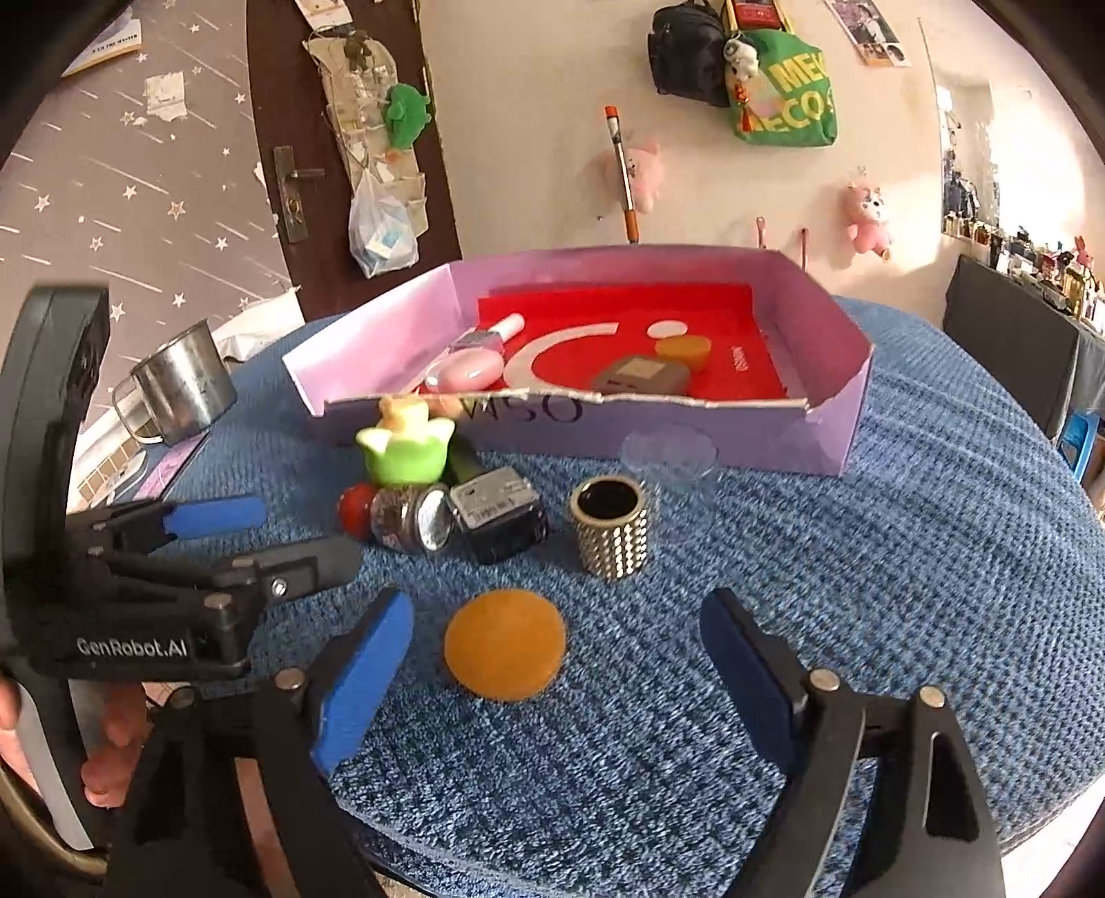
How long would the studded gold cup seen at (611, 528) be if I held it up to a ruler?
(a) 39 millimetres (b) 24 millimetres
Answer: a
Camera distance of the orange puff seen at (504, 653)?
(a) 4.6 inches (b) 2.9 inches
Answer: a
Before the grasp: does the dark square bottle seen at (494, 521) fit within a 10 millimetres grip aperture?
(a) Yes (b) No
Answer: b
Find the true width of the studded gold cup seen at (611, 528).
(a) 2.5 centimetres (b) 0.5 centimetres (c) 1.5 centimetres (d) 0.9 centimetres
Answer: a
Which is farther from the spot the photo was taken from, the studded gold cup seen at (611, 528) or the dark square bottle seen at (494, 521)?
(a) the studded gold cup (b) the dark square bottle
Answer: b
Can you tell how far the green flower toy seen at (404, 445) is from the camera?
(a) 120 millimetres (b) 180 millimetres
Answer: b
